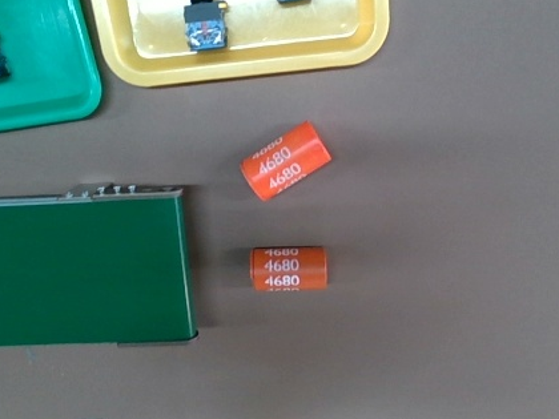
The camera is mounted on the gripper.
The range from the camera to point (306,27) is fifty-one centimetres.
Out of point (517,72) and point (209,362), closest to the camera is point (517,72).
Relative to the camera, point (96,104) sits at a depth of fifty-one centimetres.
The camera is separated from point (214,253) by fifty-seven centimetres.
The estimated depth of point (23,48) from the camera is fifty-two centimetres.
Point (342,39) lies at roughly fifty-one centimetres from the camera.
